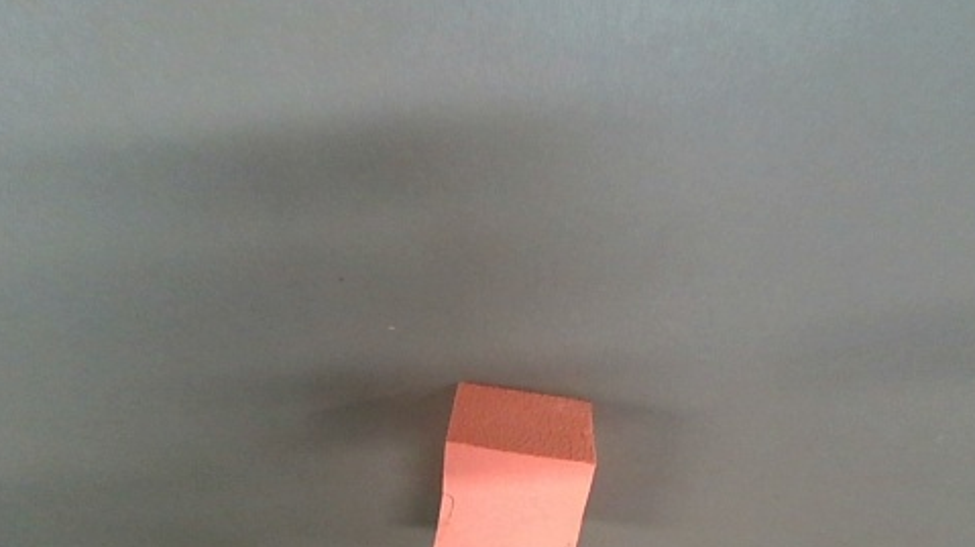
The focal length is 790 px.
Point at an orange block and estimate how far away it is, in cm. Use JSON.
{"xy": [522, 448], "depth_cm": 30.3}
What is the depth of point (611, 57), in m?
0.300
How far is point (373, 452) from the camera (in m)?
0.366
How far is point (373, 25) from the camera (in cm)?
29.7
